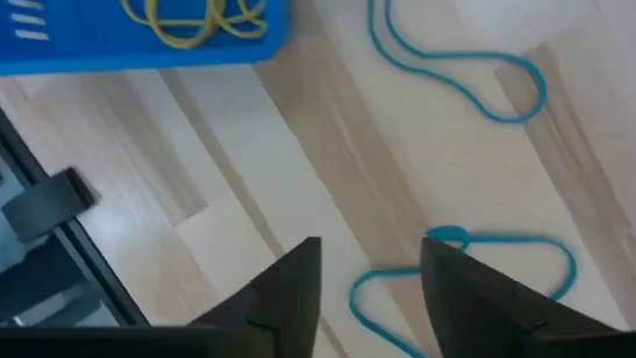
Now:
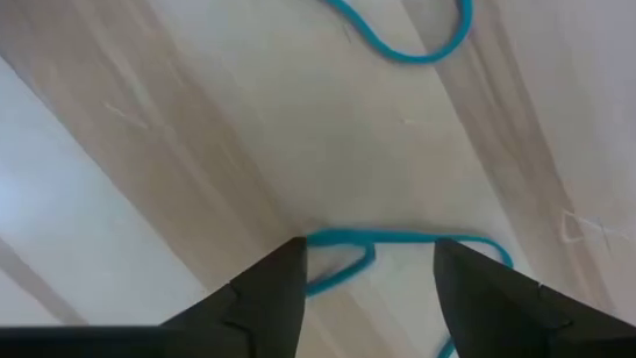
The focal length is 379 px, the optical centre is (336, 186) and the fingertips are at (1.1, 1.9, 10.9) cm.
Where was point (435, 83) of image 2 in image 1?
[522, 135]
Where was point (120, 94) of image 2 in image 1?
[338, 138]
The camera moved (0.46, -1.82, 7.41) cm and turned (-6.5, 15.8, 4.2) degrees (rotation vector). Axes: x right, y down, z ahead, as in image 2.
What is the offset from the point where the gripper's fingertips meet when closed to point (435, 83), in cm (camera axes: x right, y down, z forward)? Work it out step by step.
Match in image 1: (522, 135)
Lens distortion: small
Without the rotation = (522, 135) rotated by (6.5, -15.8, -4.2) degrees = (402, 88)
Disparity in x = 402 - 435 = -33 px
Pixels from centre = 402 - 336 = 66 px
Depth = (focal length * move right - pixels from centre * move ahead) / disparity = (379 * 0.46 - 66 * 7.41) / (-33) = (174.34 - 489.06) / (-33) = -314.72 / (-33) = 9.5 cm
Right of the camera = (x - centre x) * depth / focal length = (435 - 336) * 9.5 / 379 = 2.5 cm
Down from the camera = (y - centre y) * depth / focal length = (83 - 186) * 9.5 / 379 = -2.6 cm
Offset = (right, down, depth) - fingertips = (2.5, -2.6, 9.5) - (1.1, 1.9, 10.9) = (1.4, -4.5, -1.4) cm
Would closing now pinch that exact spot? no
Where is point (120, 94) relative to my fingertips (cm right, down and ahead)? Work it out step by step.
Match in image 1: (338, 138)
Lens distortion: small
Without the rotation = (338, 138) rotated by (6.5, -15.8, -4.2) degrees = (224, 94)
Disparity in x = 224 - 120 = 104 px
Pixels from centre = 224 - 336 = -112 px
Depth = (focal length * move right - pixels from centre * move ahead) / disparity = (379 * 0.46 - (-112) * 7.41) / 104 = (174.34 - (-829.92)) / 104 = 1004.26 / 104 = 9.7 cm
Right of the camera = (x - centre x) * depth / focal length = (120 - 336) * 9.7 / 379 = -5.5 cm
Down from the camera = (y - centre y) * depth / focal length = (94 - 186) * 9.7 / 379 = -2.4 cm
Offset = (right, down, depth) - fingertips = (-5.5, -2.4, 9.7) - (1.1, 1.9, 10.9) = (-6.6, -4.3, -1.2) cm
Would closing now pinch that exact spot? no
